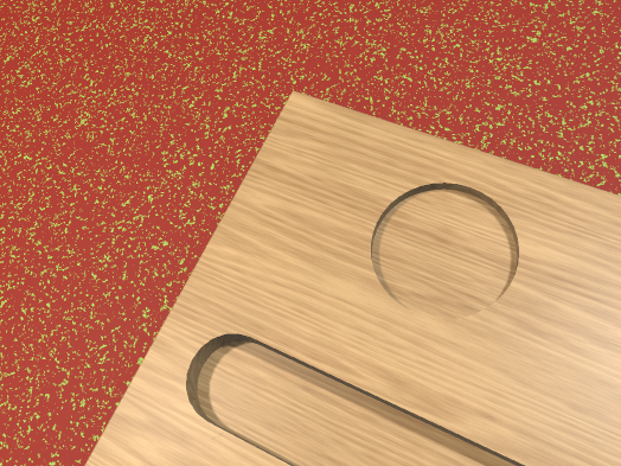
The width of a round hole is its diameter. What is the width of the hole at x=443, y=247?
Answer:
~5 centimetres
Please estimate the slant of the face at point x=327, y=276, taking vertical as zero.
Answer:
~90 degrees
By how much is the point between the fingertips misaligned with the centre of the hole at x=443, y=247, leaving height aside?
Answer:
~8 centimetres
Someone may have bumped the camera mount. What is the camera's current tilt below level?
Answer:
~66 degrees
